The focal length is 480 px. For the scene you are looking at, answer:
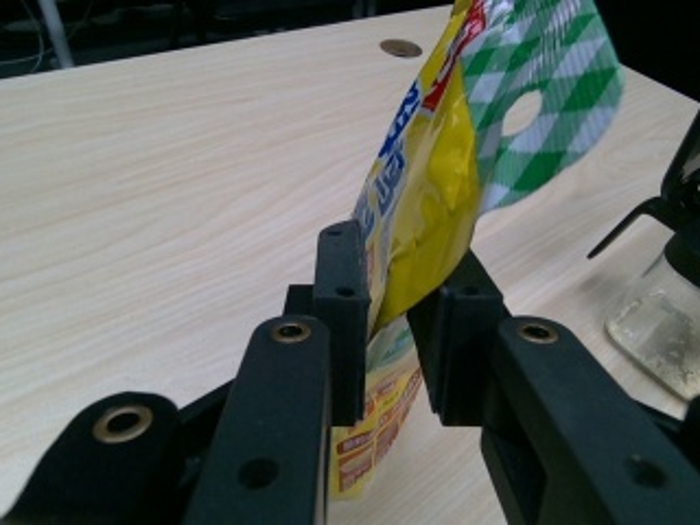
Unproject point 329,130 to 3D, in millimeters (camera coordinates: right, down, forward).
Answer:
(-18, -114, 407)

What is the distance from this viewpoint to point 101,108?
38.8 centimetres

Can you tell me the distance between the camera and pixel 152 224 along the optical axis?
1.004 ft

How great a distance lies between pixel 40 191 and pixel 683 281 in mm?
385

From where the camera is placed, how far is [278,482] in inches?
1.92

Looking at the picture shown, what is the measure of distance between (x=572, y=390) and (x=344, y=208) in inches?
11.23

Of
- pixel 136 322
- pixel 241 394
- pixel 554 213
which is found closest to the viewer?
pixel 241 394

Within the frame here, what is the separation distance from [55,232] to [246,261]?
0.118m

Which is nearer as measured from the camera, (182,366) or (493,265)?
(182,366)

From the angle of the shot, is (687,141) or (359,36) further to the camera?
(359,36)

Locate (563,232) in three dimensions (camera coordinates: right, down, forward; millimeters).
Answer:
(160, -22, 353)

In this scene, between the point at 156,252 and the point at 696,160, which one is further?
the point at 156,252

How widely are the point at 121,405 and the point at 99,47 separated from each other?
1967 millimetres

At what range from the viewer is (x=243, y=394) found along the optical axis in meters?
0.061

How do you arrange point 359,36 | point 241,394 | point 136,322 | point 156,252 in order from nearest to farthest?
point 241,394 < point 136,322 < point 156,252 < point 359,36

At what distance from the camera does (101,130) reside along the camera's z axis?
1.208ft

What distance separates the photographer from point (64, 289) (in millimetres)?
263

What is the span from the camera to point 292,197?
0.340 m

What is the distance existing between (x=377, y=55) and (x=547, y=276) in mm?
332

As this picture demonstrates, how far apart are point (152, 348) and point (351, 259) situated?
0.188 m

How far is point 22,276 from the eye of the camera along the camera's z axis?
10.46 inches

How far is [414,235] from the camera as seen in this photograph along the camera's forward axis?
82 millimetres

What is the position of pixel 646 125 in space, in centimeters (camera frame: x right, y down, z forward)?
(30.9, -14.3, 48.9)
